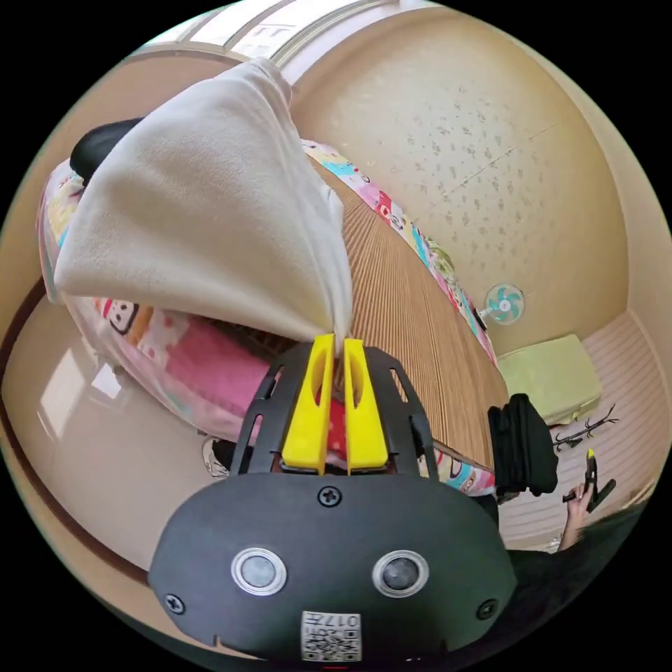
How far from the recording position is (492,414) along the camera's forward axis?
0.596 m

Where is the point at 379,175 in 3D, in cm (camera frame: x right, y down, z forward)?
(29.5, -125.4, 114.7)

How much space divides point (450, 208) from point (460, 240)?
27.5cm

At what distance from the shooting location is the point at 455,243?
1.329m

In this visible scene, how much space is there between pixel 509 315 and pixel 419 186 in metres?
1.255

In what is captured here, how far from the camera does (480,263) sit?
1354 mm

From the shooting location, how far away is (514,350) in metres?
1.739

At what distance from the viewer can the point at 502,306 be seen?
1297 millimetres

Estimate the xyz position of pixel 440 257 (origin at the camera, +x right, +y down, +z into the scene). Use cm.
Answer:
(71.8, -60.4, 123.1)

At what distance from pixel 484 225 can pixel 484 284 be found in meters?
0.530

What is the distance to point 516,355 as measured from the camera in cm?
169.7

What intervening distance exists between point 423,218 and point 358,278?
138.5 centimetres

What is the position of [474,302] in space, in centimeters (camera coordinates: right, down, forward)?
(127.3, -38.0, 158.8)

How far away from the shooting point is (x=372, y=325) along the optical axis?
335 millimetres

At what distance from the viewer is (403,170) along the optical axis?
1.074 metres

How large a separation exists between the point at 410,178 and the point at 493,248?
34.45 inches

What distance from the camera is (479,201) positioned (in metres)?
1.040
